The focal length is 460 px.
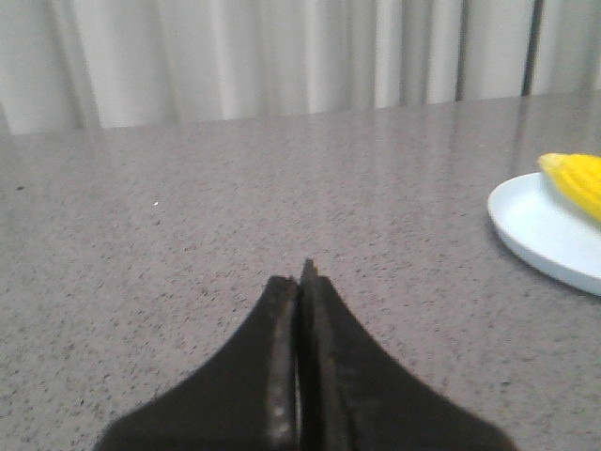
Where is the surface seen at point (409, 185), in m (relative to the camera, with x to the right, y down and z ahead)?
(0.108, -0.019, 0.460)

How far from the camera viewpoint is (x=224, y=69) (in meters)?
0.672

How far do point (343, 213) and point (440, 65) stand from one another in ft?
1.383

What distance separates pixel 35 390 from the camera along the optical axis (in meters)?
0.250

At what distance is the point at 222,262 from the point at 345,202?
0.139 metres

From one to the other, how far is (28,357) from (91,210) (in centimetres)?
19.3

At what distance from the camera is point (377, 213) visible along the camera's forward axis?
41.0cm

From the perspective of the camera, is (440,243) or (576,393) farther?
(440,243)

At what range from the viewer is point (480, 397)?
233 mm

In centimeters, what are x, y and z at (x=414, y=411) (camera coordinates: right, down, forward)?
(1.6, 2.9, 6.4)

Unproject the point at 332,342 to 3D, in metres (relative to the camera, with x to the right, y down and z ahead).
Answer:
(0.006, 0.025, 0.084)

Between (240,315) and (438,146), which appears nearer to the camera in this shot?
(240,315)

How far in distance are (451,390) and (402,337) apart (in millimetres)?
42

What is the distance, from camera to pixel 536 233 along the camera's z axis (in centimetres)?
36.5

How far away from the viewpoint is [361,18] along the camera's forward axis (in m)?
0.688

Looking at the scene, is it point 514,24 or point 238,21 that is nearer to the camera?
point 238,21

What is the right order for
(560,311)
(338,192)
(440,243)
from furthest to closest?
(338,192) → (440,243) → (560,311)

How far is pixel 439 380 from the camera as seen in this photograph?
9.62 inches

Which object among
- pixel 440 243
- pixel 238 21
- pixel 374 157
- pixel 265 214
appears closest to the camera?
pixel 440 243

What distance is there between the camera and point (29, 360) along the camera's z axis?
10.65 inches

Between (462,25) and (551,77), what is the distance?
182 mm

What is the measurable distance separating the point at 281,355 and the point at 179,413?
0.022 m

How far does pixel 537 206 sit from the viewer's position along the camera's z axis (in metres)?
0.402
